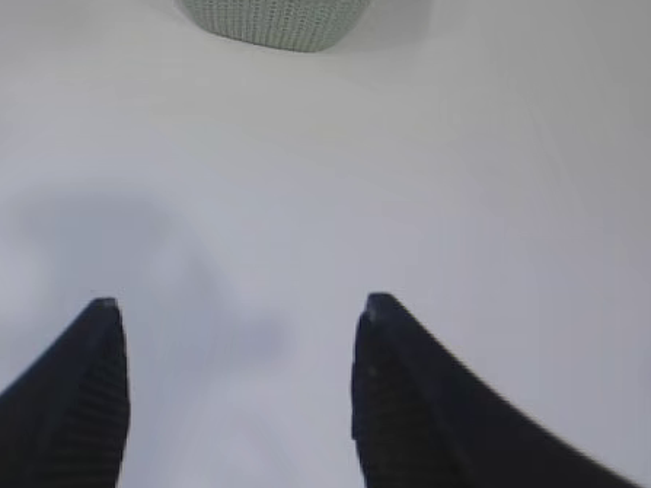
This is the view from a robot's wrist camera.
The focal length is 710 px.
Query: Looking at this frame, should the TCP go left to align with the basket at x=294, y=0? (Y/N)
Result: N
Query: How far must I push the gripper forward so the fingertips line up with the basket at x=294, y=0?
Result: Approx. 35.8 centimeters.
